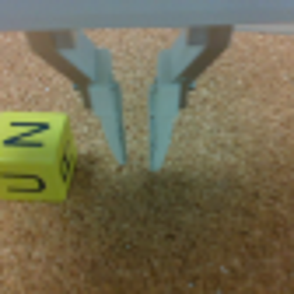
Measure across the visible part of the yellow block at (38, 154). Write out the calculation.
Real size ~ 4.3 cm
Edge pixels: (38, 113), (38, 197)
Size in the image = 197 - 113 = 84 px
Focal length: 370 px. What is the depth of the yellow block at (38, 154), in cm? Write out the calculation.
Distance from the camera = focal length * real size / size in the image = 370 * 4.3 / 84 = 18.9 cm
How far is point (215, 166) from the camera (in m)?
0.215
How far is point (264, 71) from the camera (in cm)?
27.1
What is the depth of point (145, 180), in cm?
20.8
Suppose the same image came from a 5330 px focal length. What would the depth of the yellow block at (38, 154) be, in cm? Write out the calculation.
Distance from the camera = focal length * real size / size in the image = 5330 * 4.3 / 84 = 272.8 cm
